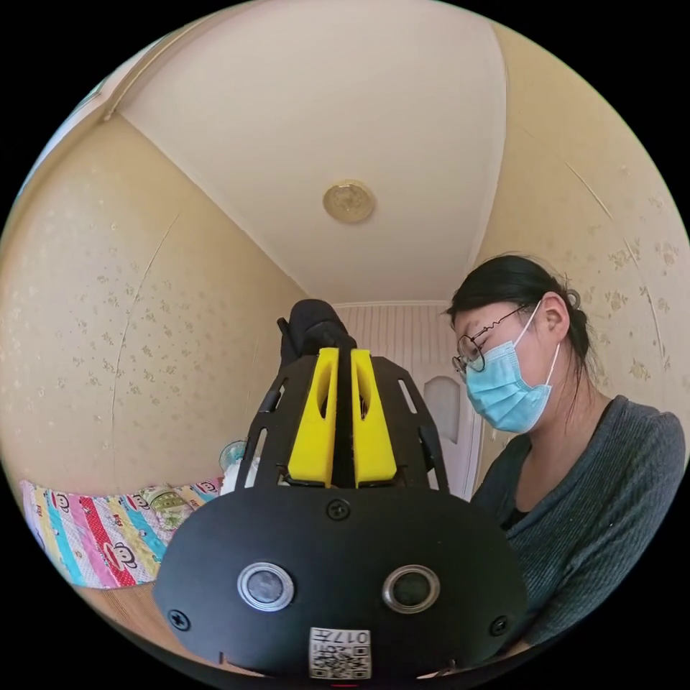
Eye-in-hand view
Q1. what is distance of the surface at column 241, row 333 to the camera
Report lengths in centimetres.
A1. It's roughly 171.8 cm from the lens.

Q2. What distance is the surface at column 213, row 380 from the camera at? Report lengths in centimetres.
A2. Estimated at 145.5 cm.

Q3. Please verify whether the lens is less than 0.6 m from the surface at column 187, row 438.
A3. Nope.

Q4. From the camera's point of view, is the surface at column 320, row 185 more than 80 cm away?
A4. Yep.

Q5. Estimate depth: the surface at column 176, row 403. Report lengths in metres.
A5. Around 1.128 m.

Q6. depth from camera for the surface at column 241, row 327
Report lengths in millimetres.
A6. The camera is 1709 mm from the surface at column 241, row 327.

